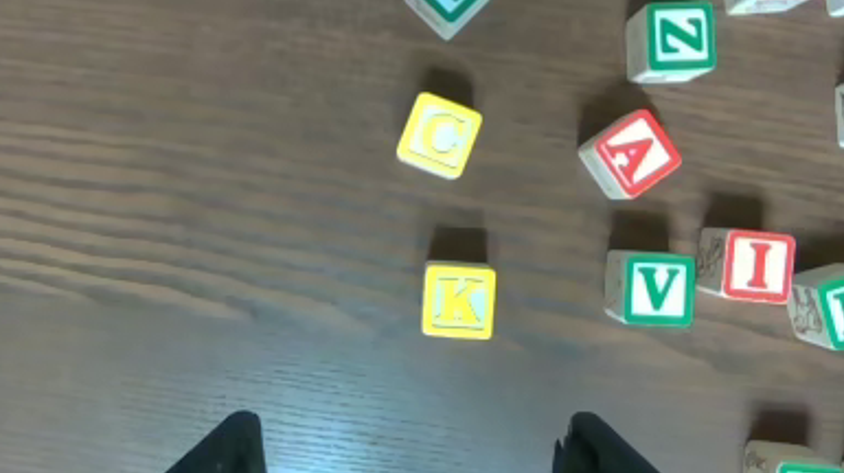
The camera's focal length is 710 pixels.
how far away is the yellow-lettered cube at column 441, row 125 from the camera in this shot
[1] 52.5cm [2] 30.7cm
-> 2
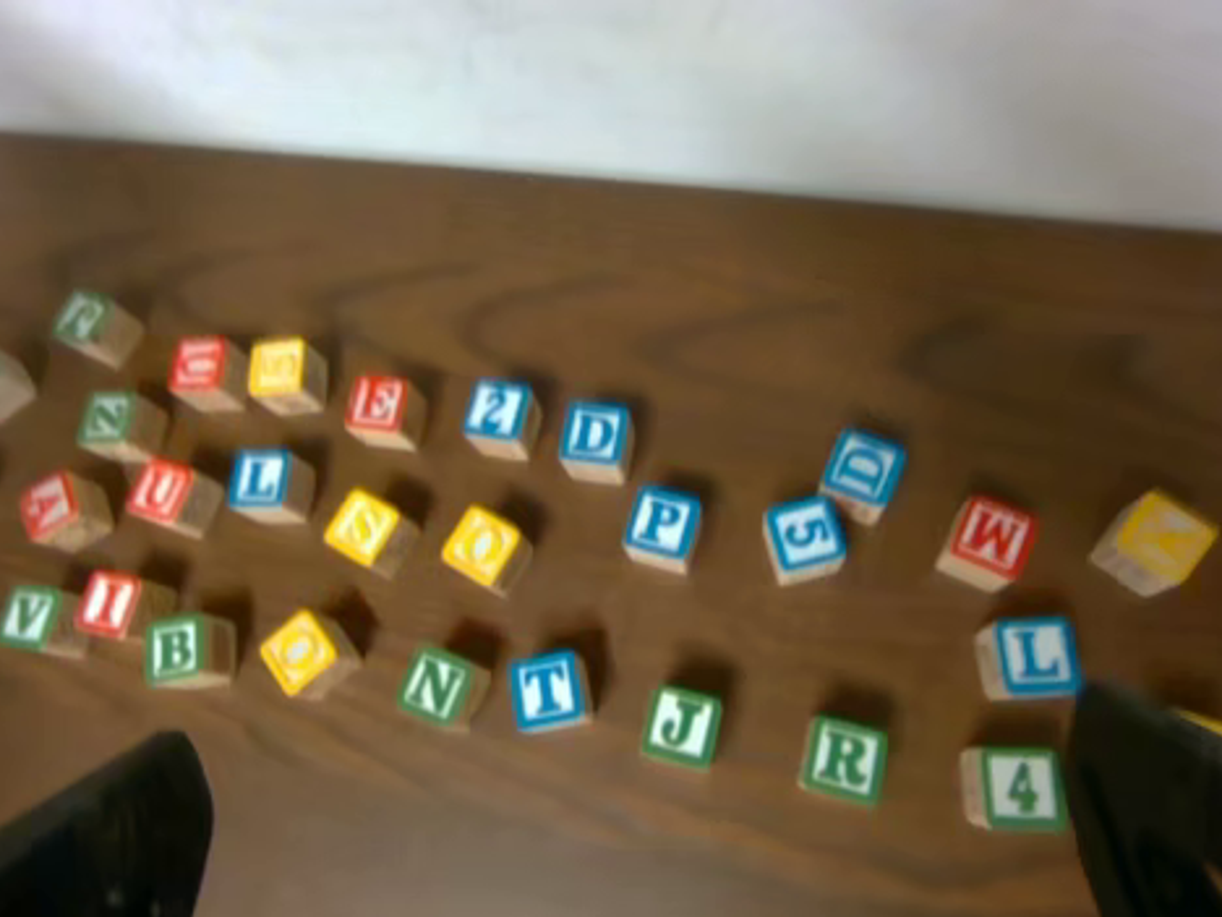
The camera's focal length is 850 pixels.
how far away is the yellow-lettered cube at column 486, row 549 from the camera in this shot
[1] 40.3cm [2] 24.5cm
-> 1
